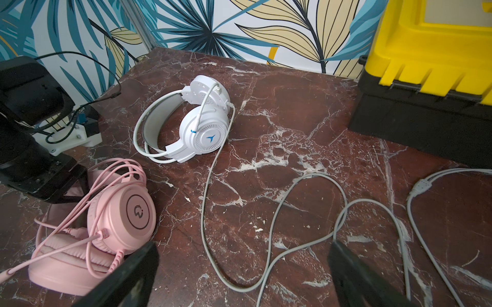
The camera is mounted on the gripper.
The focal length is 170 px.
1. If a gradient fades the image to black at its top edge, which of the pink headphones near (69, 266) or the white headphones near (204, 125) would be dimmed more?
A) the white headphones
B) the pink headphones
A
2. Interpolating halfway from the white headphones near (204, 125) toward the pink headphones near (69, 266), is the new point to the left or right of where you started?
A) left
B) right
A
3. Suppose the pink headphones near (69, 266) were carried across to the other side of the gripper. Would the gripper then be to the left of it, as the camera sees it?
A) yes
B) no
A
4. Measuring the gap starting at the gripper and ending at the white headphones near (204, 125), which direction would the ruler point, from the camera's view, right or left?
A) left
B) right
A
